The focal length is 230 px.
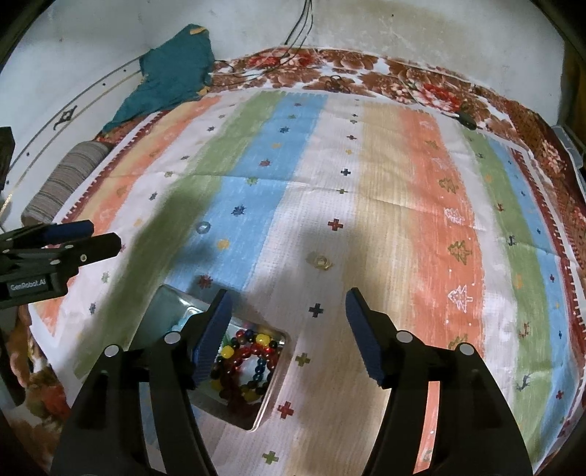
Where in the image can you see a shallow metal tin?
(273, 381)

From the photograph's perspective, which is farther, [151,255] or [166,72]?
[166,72]

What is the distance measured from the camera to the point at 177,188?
365 mm

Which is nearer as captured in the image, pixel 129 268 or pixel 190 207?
pixel 129 268

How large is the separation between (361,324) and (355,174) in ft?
0.979

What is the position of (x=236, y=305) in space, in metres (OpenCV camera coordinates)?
(-0.066, 0.077, 0.249)

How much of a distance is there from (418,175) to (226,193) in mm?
329

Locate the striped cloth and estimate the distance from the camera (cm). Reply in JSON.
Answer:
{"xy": [403, 204], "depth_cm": 30.4}

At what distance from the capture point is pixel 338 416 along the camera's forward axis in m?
0.167

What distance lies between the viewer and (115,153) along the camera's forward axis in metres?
0.511

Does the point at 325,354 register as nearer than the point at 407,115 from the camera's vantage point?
Yes

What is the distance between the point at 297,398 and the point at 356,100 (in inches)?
25.83

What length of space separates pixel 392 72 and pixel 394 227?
26.14 inches

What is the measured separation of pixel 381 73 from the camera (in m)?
0.580

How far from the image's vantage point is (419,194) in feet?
1.029

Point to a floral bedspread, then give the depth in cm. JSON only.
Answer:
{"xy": [366, 73], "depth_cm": 58.8}

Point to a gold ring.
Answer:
(320, 261)

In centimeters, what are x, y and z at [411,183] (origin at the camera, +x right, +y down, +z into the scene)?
(19.6, -9.2, 32.7)

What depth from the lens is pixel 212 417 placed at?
0.552 feet

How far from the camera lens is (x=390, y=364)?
6.6 cm

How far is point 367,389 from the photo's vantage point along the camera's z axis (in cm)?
18.1

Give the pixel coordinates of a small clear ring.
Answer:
(202,227)
